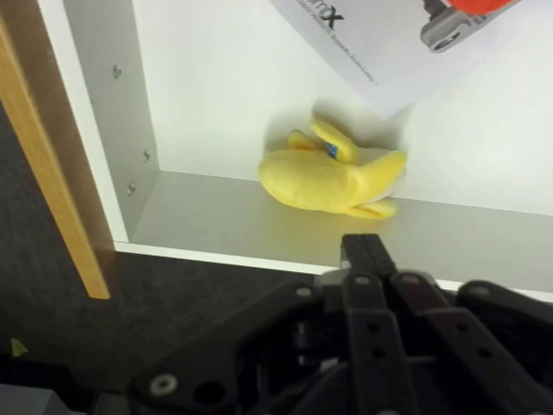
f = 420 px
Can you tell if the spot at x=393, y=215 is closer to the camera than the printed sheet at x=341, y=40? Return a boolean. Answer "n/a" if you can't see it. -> false
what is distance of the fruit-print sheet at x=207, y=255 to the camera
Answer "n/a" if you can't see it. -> n/a
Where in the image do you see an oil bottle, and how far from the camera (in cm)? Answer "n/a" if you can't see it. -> n/a
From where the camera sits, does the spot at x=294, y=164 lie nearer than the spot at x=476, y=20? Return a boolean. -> false
